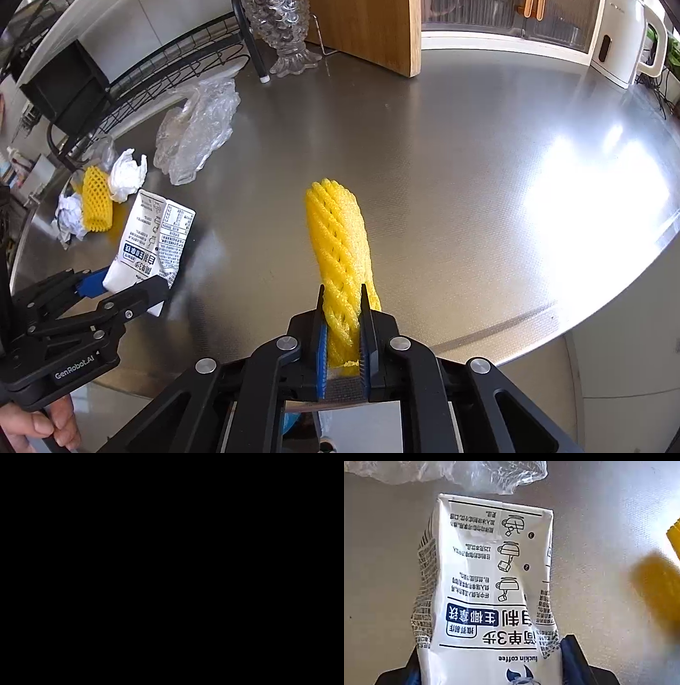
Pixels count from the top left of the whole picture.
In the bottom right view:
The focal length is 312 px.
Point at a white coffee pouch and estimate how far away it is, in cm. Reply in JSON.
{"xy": [488, 604], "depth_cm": 11.1}
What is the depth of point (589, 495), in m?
0.20
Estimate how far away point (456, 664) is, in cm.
9.5
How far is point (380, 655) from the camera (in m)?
0.13
